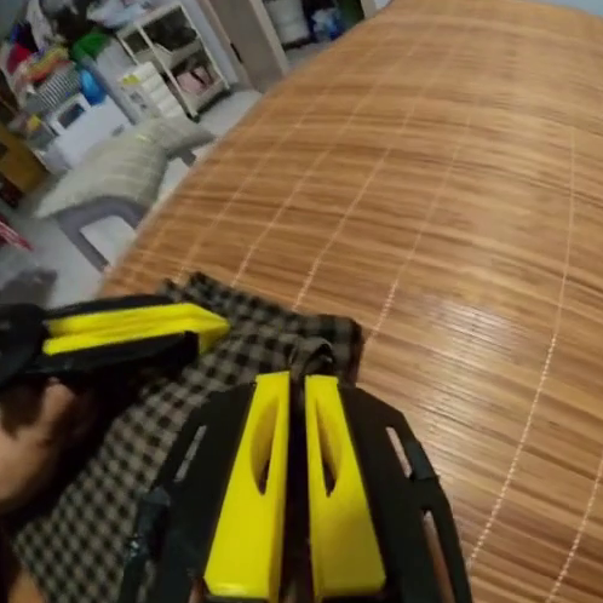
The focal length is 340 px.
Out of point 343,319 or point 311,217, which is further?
point 311,217

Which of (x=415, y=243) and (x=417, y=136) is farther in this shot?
(x=417, y=136)

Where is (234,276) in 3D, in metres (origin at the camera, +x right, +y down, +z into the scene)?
(-0.073, -0.029, 0.372)

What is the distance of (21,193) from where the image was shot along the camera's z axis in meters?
3.625

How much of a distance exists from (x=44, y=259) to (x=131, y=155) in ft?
7.174

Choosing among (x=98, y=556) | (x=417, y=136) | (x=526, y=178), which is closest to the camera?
(x=98, y=556)

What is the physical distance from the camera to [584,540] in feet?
0.476

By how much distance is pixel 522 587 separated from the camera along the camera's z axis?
142 mm

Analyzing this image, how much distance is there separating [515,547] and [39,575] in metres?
0.442

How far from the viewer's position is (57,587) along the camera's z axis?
19.4 centimetres

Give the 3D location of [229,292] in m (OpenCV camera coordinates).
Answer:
(-0.071, -0.011, 0.335)

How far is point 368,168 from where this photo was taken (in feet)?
1.340

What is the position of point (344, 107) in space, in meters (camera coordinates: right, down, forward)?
(0.068, -0.319, 0.519)

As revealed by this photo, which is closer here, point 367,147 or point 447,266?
point 447,266

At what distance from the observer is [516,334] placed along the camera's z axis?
24.8 cm

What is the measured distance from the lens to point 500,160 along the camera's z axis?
0.363m

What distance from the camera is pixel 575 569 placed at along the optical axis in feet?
0.444

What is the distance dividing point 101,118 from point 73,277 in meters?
1.339

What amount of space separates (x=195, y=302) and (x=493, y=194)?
33.7cm

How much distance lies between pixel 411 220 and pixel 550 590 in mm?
346

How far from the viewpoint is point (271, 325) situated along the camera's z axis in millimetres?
294

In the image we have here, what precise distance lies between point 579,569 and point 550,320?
0.198 m

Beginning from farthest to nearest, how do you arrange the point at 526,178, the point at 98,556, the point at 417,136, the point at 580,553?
1. the point at 417,136
2. the point at 526,178
3. the point at 98,556
4. the point at 580,553
